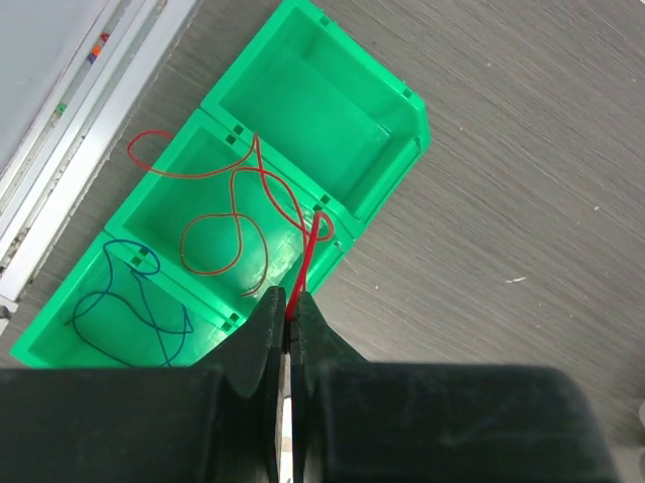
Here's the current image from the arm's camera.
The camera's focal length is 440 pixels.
Need depth of the green bin located at (314, 111) from the camera. (in centimetres) From the lens, the green bin located at (314, 111) is about 42.9 cm away.
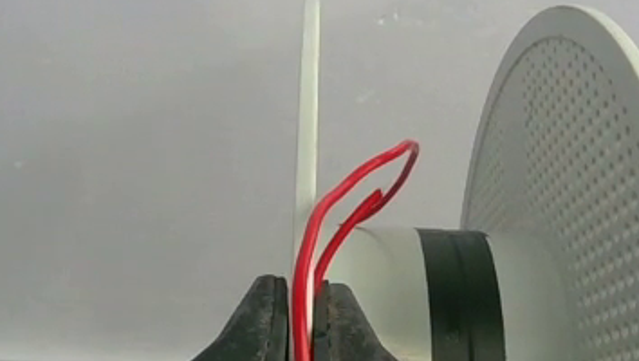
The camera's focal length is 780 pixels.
Need depth of point (278, 309) from the camera. (in centimetres) From the lens, point (278, 309) is about 12.4 cm away.
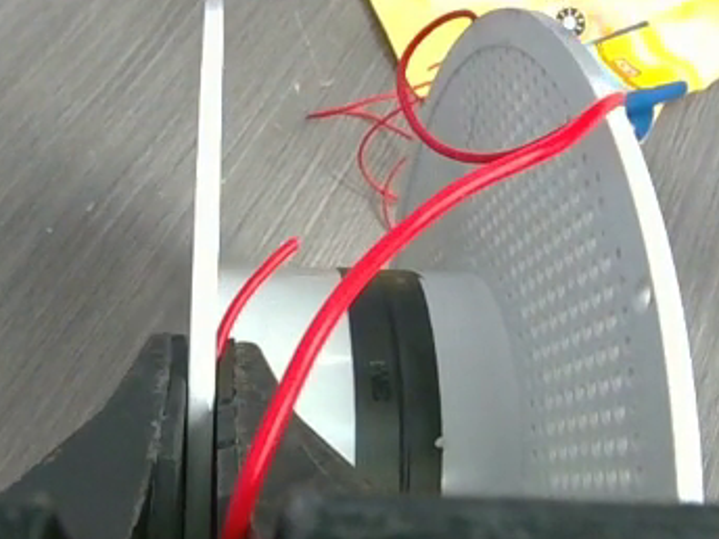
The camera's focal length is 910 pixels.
Need depth of point (72, 483) from the camera. (in centimetres) From the lens, point (72, 483) is about 8.2 cm away.
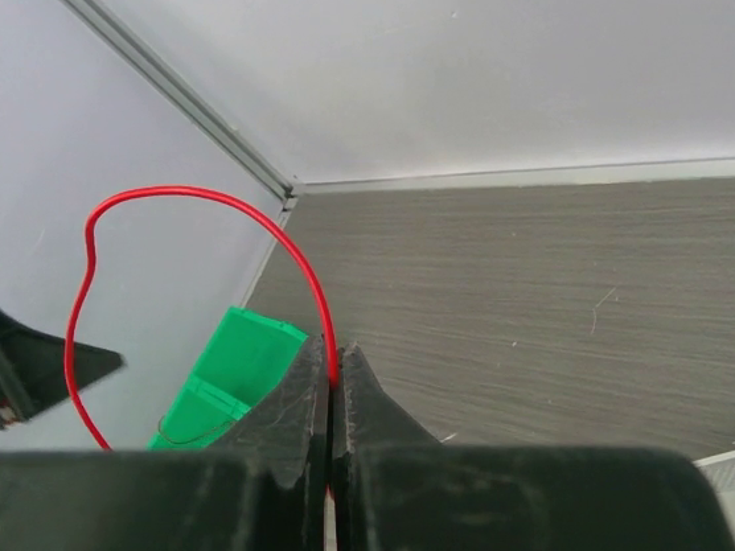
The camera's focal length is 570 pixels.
Need depth of point (290, 119) from the camera. (in centimetres) From the lens, point (290, 119) is about 86.3 cm away.
